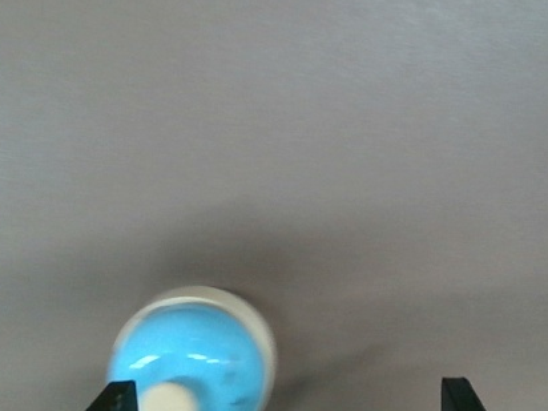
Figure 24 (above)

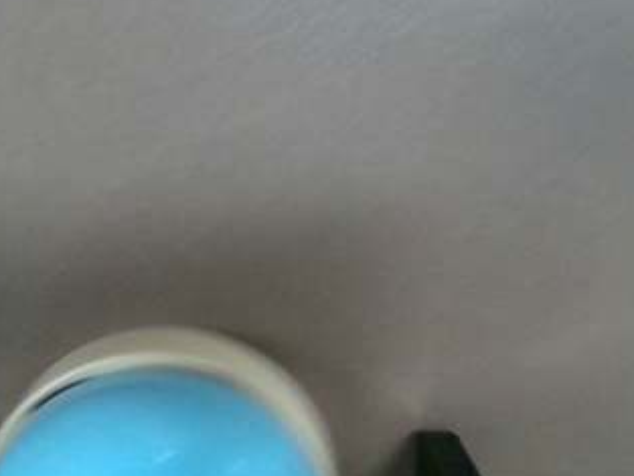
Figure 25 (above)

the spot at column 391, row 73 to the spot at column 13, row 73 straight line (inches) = 2.6
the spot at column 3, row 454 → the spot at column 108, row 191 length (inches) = 1.8
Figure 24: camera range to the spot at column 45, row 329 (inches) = 9.0
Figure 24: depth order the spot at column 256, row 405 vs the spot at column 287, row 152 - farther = spot at column 287, row 152
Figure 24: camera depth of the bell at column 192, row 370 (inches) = 6.4
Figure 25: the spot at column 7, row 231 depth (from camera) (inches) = 5.4
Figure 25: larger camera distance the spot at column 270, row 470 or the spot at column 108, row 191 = spot at column 108, row 191
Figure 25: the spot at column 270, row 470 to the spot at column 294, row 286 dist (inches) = 1.4
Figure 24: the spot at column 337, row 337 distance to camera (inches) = 8.4
